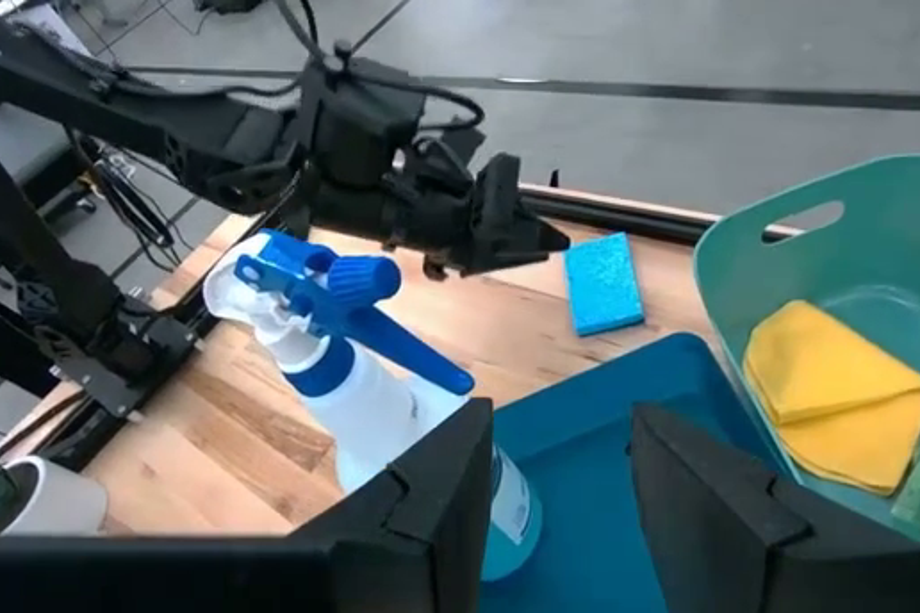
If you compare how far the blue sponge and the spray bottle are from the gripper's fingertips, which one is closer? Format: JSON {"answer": "spray bottle"}
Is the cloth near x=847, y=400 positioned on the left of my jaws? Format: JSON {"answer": false}
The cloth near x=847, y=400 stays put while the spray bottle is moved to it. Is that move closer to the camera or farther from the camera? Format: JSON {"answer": "farther"}
